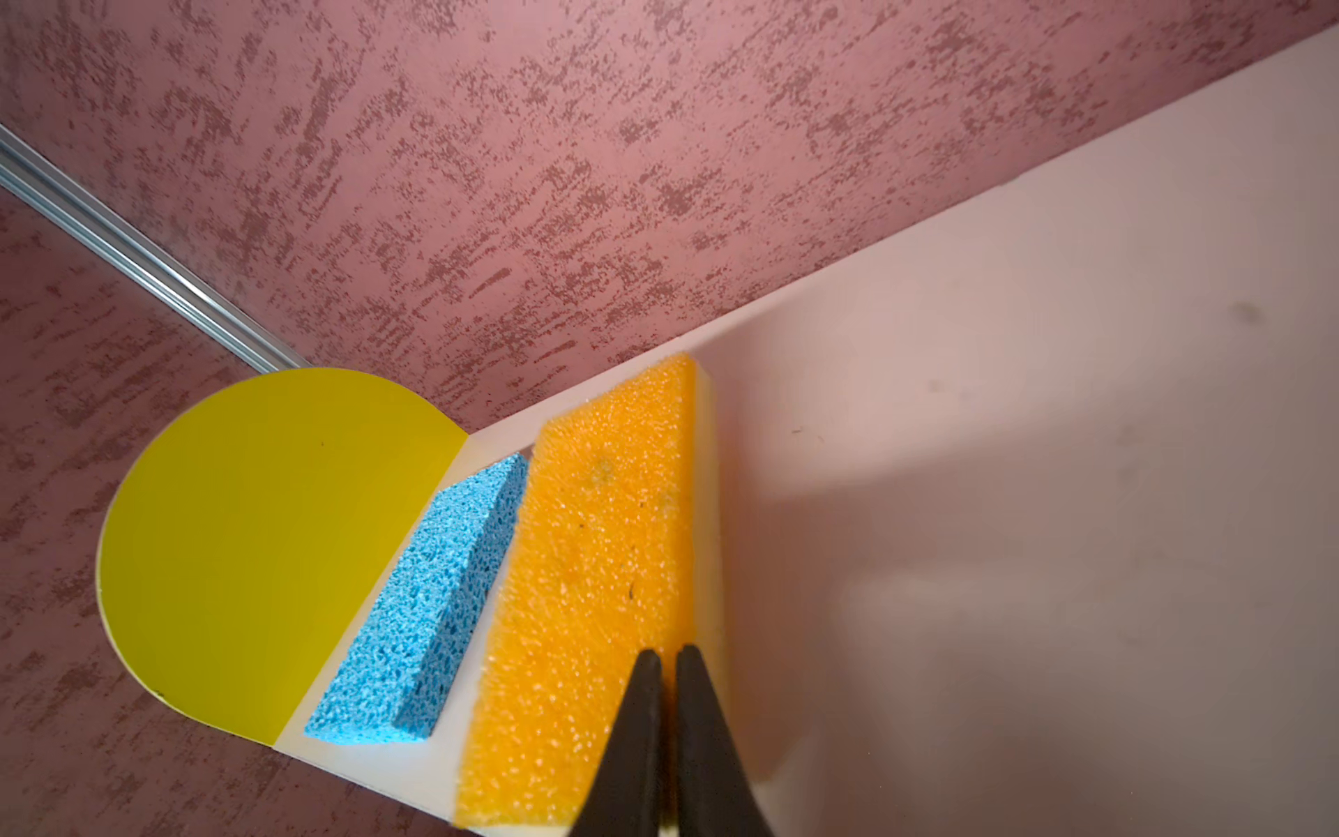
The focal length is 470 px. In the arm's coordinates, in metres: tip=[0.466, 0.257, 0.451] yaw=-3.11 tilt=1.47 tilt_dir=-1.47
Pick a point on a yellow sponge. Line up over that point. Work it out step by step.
Yellow sponge: at (611, 588)
Where the gripper would land: (735, 732)
Error right in the picture ~ -0.012 m
Error up in the picture ~ 0.023 m
Picture right, in the arm's axes = (cos(yaw), sin(yaw)) = (cos(-3.11), sin(-3.11)) = (-1.000, -0.032)
Picture up, in the arm's axes = (-sin(yaw), cos(yaw)) = (0.032, -1.000)
Move = error right * picture right + error up * picture up = -0.012 * (-1.000, -0.032) + 0.023 * (0.032, -1.000) = (0.013, -0.023) m
New position = tip + move = (0.466, 0.257) + (0.013, -0.023) = (0.479, 0.234) m
Distance to move = sqrt(0.013**2 + (-0.023)**2) = 0.026 m
Lined up already (within 0.02 m)? 0.026 >= 0.02, so no
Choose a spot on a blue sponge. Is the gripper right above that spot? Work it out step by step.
Blue sponge: at (383, 699)
Where the gripper would land: (735, 732)
Error right in the picture ~ -0.135 m
Error up in the picture ~ 0.040 m
Picture right, in the arm's axes = (cos(yaw), sin(yaw)) = (cos(-3.11), sin(-3.11)) = (-1.000, -0.032)
Picture up, in the arm's axes = (-sin(yaw), cos(yaw)) = (0.032, -1.000)
Move = error right * picture right + error up * picture up = -0.135 * (-1.000, -0.032) + 0.040 * (0.032, -1.000) = (0.136, -0.036) m
New position = tip + move = (0.466, 0.257) + (0.136, -0.036) = (0.602, 0.221) m
Distance to move = sqrt(0.136**2 + (-0.036)**2) = 0.141 m
Lined up (within 0.02 m)? 0.141 >= 0.02, so no
